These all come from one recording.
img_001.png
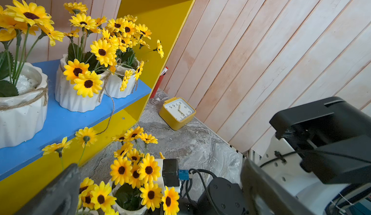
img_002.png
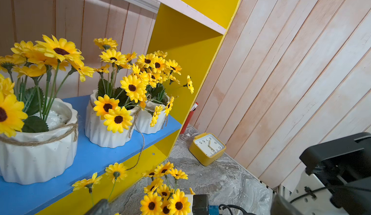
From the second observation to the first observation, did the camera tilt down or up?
down
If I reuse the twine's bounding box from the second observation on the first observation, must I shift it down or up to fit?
up
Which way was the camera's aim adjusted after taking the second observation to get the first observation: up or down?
down
